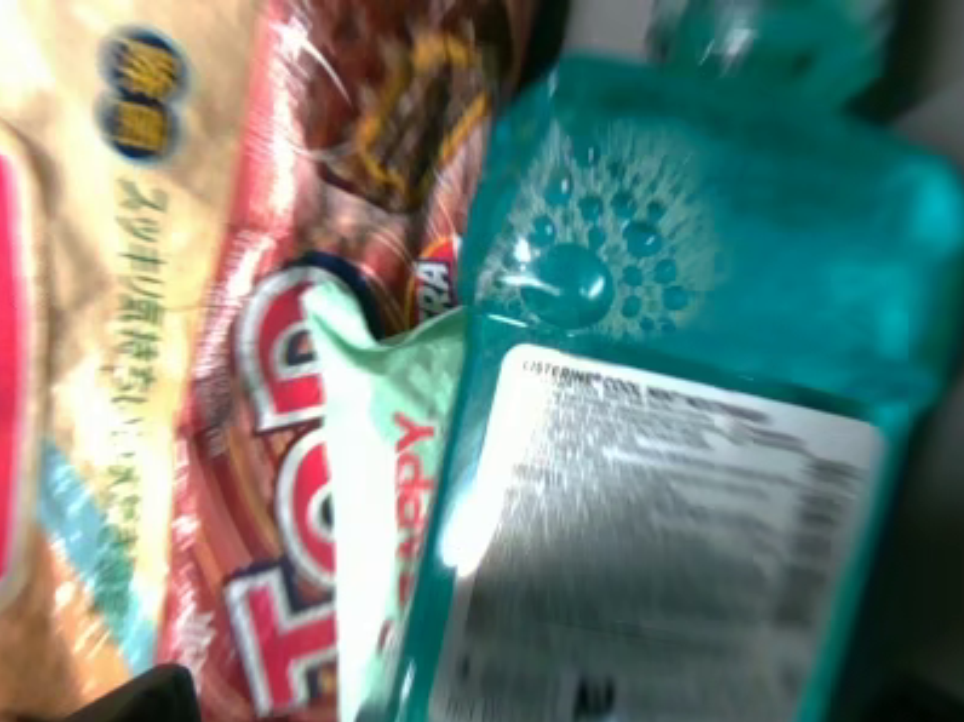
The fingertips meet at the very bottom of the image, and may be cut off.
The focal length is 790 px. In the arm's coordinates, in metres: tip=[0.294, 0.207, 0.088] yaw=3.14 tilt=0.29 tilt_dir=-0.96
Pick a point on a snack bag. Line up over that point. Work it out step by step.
Snack bag: pixel (383, 76)
Spot straight below the gripper: (576, 539)
Gap right in the picture ~ -0.031 m
Gap up in the picture ~ 0.083 m
Picture right, in the arm's axes = (cos(yaw), sin(yaw)) = (cos(3.14), sin(3.14)) = (-1.000, 0.002)
Picture up, in the arm's axes = (-sin(yaw), cos(yaw)) = (-0.002, -1.000)
Move = gap right * picture right + gap up * picture up = -0.031 * (-1.000, 0.002) + 0.083 * (-0.002, -1.000) = (0.031, -0.083) m
Goal = tip + move = (0.294, 0.207) + (0.031, -0.083) = (0.325, 0.124) m
Distance to move = sqrt(0.031**2 + (-0.083)**2) = 0.089 m
Lined up before the move (within 0.02 m)? 0.089 >= 0.02, so no
